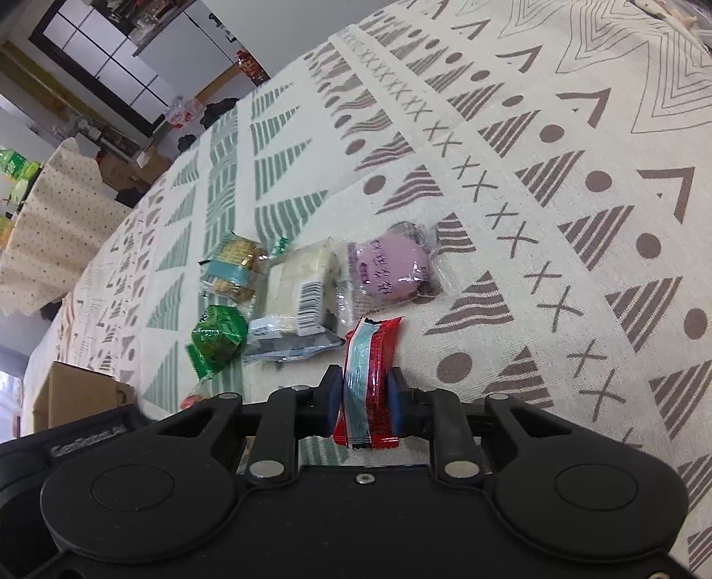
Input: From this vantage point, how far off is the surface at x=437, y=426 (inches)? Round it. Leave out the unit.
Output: 3
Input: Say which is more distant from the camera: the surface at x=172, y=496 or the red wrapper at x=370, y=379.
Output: red wrapper at x=370, y=379
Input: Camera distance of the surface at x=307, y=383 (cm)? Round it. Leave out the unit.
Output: 19
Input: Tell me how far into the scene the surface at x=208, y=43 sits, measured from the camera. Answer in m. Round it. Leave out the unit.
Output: 1.71
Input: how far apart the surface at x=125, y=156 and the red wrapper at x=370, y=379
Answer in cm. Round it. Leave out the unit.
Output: 331
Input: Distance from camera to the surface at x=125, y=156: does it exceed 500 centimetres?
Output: no
